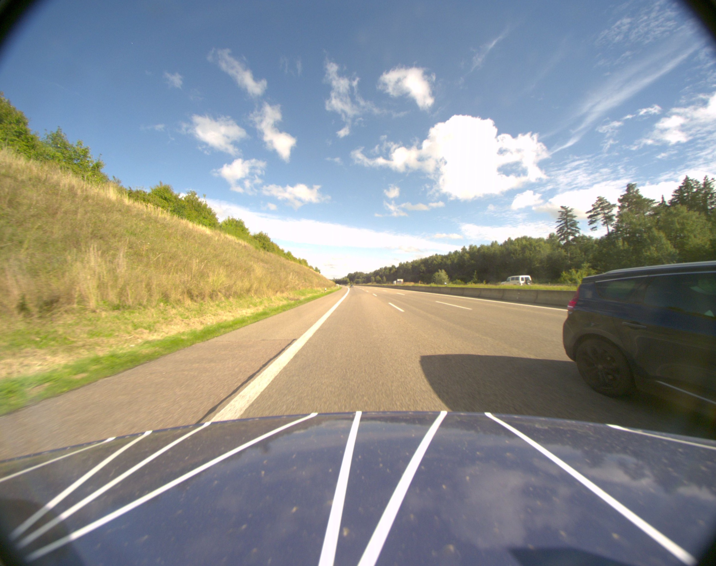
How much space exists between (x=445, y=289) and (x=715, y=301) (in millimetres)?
28587

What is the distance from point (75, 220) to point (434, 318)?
1782 centimetres

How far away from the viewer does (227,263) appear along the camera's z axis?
22669 mm

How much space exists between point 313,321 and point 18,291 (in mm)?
8388

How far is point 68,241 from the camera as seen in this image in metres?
10.4

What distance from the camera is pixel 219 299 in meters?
14.7

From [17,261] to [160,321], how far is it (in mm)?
4088

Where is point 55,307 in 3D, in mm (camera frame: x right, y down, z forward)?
(-8264, 595, 6834)

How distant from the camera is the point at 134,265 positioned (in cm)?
1289

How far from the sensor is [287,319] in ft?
40.1

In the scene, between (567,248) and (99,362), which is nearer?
(99,362)

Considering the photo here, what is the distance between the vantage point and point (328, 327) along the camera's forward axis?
9.62m

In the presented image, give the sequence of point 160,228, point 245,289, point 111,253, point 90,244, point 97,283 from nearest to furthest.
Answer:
point 97,283
point 90,244
point 111,253
point 245,289
point 160,228

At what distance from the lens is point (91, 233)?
1219 cm

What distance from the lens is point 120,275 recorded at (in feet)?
32.2

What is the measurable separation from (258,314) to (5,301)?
27.3 ft

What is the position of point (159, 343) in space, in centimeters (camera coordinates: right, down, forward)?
(-591, 171, 742)

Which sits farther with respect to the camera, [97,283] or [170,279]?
[170,279]

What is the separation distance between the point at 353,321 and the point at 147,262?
1157 cm

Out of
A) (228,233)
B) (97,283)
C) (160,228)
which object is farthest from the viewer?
(228,233)

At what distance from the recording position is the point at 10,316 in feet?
19.9

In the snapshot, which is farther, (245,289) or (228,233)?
(228,233)

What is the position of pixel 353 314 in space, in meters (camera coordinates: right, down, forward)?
(-0.31, 1.53, 13.44)
